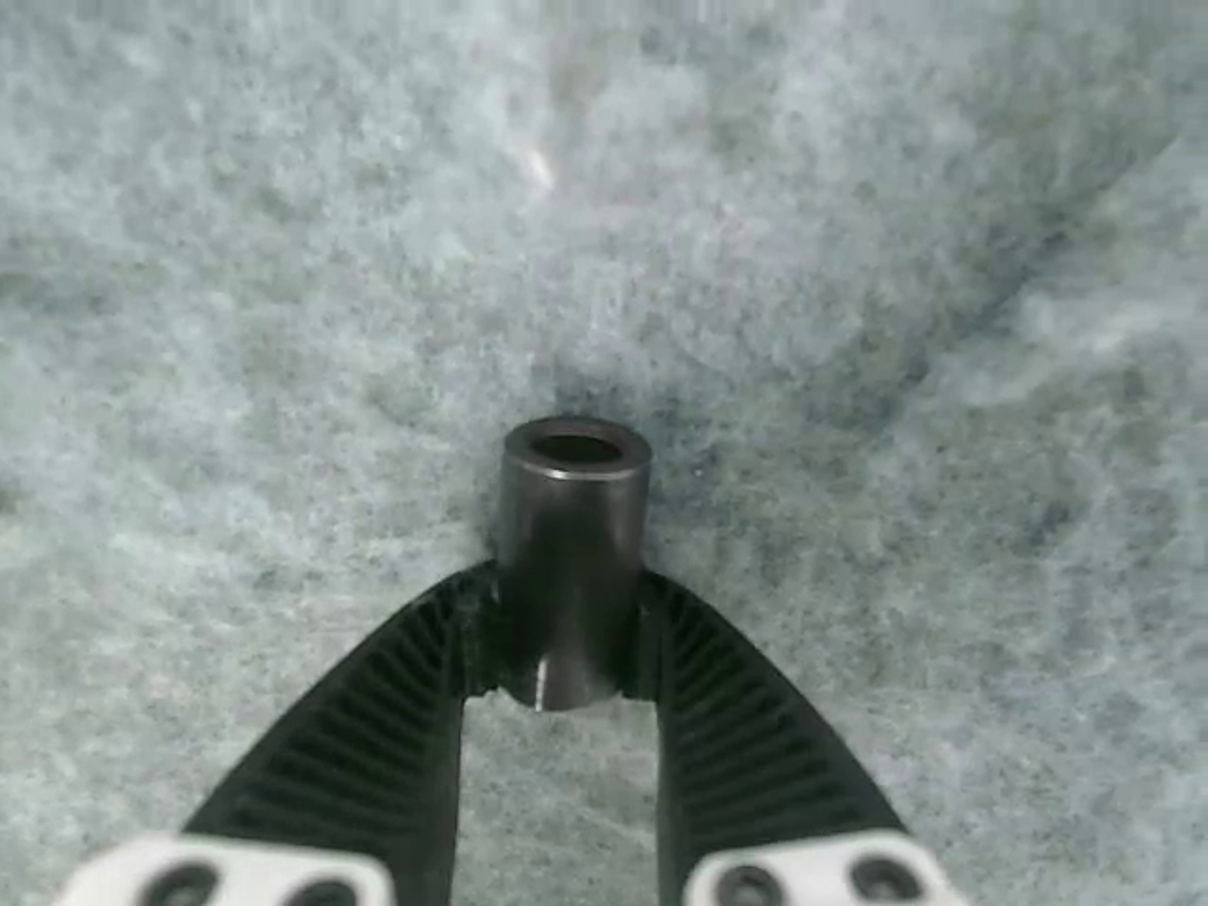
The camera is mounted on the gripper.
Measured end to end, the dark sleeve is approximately 0.039 metres.
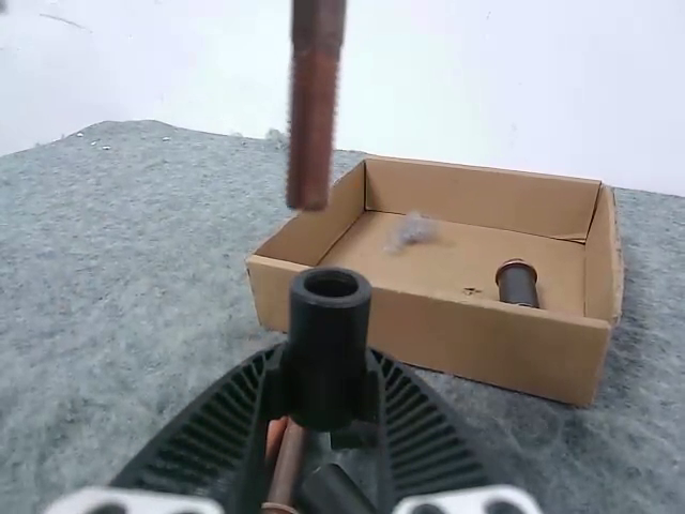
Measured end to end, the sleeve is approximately 0.039 metres.
